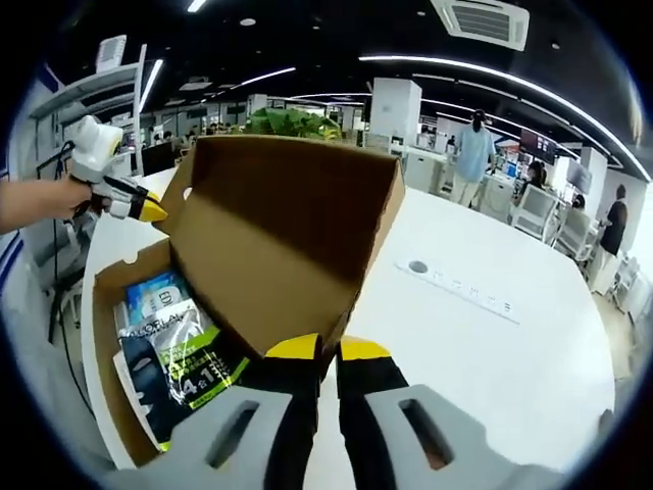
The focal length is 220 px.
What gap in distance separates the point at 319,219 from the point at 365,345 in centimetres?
10.0

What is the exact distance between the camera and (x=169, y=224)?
0.27m

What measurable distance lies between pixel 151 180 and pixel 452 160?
3.00m

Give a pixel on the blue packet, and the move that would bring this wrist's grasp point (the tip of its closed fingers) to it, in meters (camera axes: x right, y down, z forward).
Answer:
(158, 296), offset (-0.259, 0.026, 0.109)

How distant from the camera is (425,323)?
0.921 feet

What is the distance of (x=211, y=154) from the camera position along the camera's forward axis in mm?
254

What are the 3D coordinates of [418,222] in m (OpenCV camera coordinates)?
(0.267, -0.056, 0.589)

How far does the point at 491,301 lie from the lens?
31.2 centimetres

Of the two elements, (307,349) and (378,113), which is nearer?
(307,349)

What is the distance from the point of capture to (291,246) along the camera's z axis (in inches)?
6.79

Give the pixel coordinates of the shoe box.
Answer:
(122,408)

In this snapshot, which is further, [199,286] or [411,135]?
[411,135]

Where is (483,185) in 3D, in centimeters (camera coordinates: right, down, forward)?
(196.7, -70.9, 213.7)

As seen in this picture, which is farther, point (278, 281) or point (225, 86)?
point (225, 86)

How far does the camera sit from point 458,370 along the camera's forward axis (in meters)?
0.21

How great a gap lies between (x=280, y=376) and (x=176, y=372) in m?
0.14

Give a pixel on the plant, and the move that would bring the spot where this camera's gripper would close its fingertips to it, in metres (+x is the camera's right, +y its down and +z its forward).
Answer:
(291, 123), offset (-0.104, -0.359, 0.360)

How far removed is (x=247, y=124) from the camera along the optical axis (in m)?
0.49

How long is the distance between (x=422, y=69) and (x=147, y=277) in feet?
17.93

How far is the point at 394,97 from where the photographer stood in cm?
431.6
